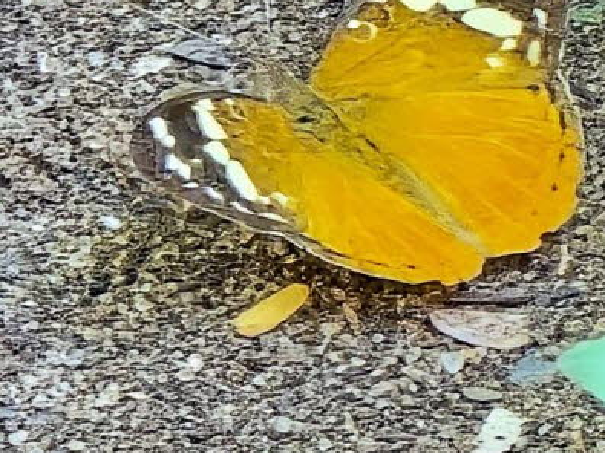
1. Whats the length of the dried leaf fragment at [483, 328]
0.5 in.
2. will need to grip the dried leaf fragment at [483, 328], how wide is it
0.2 in.
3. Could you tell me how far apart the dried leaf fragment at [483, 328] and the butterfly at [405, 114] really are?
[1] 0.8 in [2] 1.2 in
2
